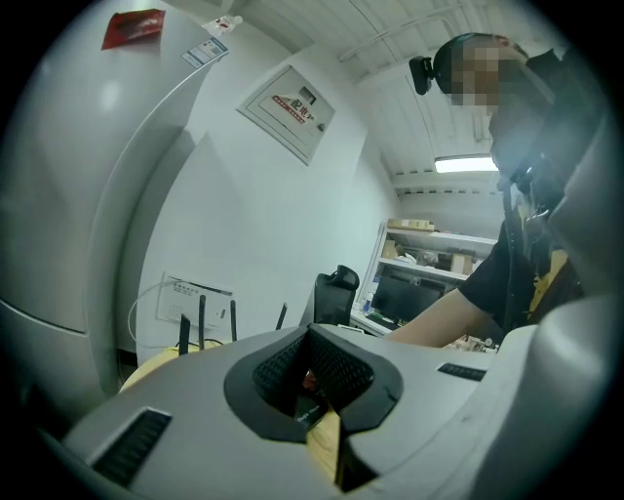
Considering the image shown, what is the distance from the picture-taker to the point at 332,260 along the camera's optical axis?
1320 mm

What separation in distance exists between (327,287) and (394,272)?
5.245 feet

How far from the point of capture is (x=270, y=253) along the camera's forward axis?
2.365 feet

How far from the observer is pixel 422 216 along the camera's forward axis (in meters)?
2.088

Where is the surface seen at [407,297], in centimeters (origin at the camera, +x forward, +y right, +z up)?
(122.4, 92.1, -44.6)

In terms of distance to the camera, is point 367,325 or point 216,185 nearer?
point 216,185

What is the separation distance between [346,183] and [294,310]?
94.5 centimetres

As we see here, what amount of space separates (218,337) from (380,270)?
6.584 feet

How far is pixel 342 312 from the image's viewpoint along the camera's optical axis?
113.5 cm

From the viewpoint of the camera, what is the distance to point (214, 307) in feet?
1.831

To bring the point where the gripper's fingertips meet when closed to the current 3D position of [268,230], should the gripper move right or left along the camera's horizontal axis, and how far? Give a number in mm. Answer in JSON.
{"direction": "left", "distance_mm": 210}

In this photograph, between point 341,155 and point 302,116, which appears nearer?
point 302,116

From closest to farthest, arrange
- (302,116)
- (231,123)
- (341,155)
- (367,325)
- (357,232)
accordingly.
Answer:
(231,123) → (302,116) → (341,155) → (367,325) → (357,232)

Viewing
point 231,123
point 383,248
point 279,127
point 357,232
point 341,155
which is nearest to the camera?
point 231,123

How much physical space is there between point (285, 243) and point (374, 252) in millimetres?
1462

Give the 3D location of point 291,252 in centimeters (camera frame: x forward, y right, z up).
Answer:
(79.7, -10.6, -1.0)

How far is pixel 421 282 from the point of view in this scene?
5.928 feet

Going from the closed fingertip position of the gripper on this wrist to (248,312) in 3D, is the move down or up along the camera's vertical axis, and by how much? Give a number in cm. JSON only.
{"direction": "down", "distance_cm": 25.8}

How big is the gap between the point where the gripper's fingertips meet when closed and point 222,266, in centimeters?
61.1

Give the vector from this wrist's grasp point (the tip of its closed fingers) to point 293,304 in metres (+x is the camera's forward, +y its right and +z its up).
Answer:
(0.758, -0.108, -0.275)

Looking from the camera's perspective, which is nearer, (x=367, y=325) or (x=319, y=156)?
(x=319, y=156)

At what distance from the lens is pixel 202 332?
0.652ft

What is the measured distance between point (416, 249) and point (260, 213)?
2.242 metres

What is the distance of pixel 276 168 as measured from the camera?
0.661 m

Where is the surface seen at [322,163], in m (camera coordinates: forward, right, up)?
(0.834, 0.073, 0.539)

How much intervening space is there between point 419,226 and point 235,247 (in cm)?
183.4

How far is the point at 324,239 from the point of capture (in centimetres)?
94.5
